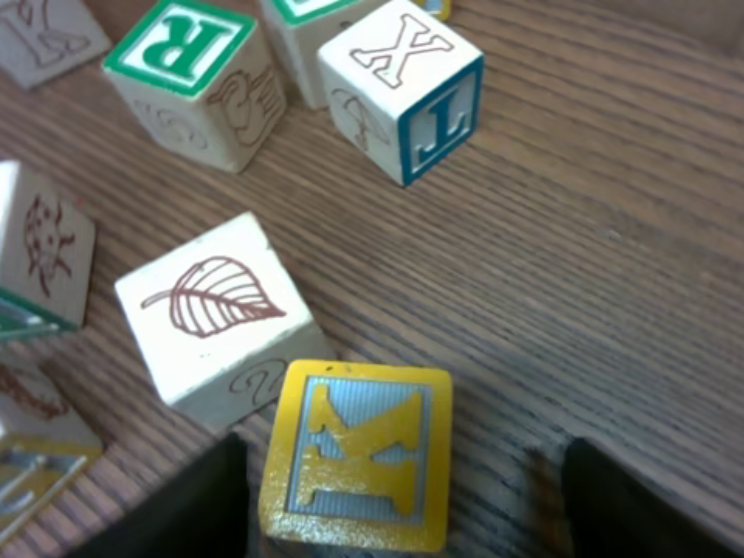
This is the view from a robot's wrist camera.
Counting pixel rows from the top of the image, which of the yellow letter block @ column 355, row 482 or the green-edged white block @ column 290, row 30 has the lower row index?
the green-edged white block
If the green-edged white block @ column 290, row 30 and the white cube @ column 403, row 67 swapped places, which one would move leftward in the picture, the white cube @ column 403, row 67 or the green-edged white block @ column 290, row 30?
the white cube
Which direction, left or right, is a sideways-moving arm going if it passes over the cream cube @ column 225, row 326 before the yellow letter block @ column 355, row 482?
right
A robot computes the horizontal offset from the white cube @ column 403, row 67 to the green-edged white block @ column 290, row 30 in image pixels, with x increasing rightward. Is that offset positive or negative?
negative
Suppose the image is rotated 180 degrees. Which of the cream cube @ column 225, row 326 or the green-edged white block @ column 290, row 30 would end up nearer the top edge?
the cream cube
